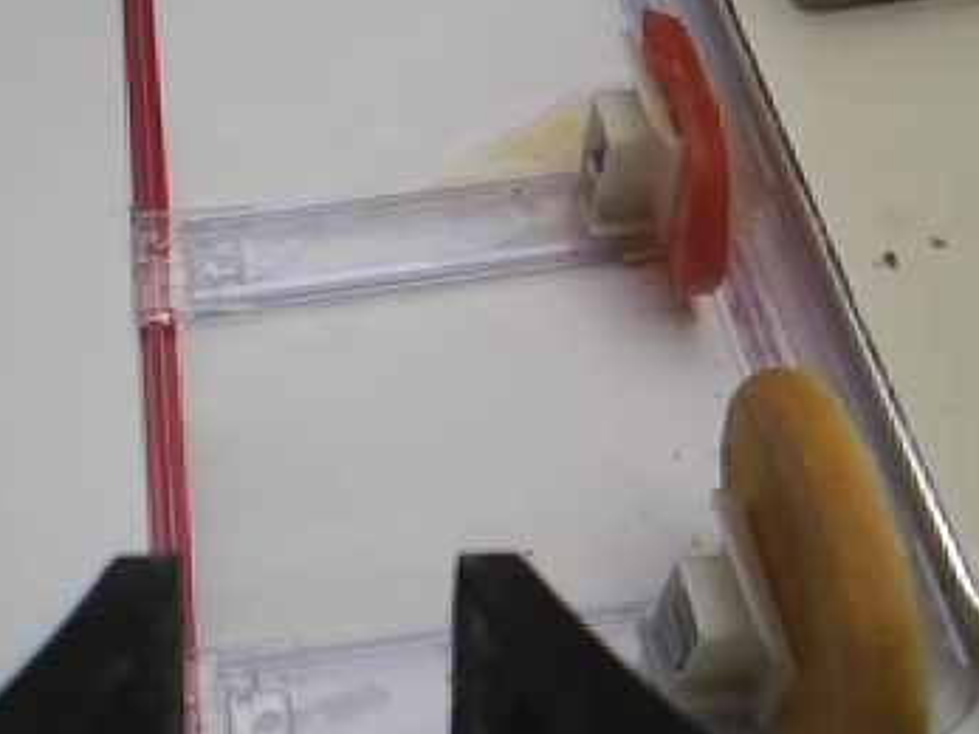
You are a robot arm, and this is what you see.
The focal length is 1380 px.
To center on the tomato slice, the arm must translate right.
Along the camera's viewing axis, the tomato slice is 35 cm out.
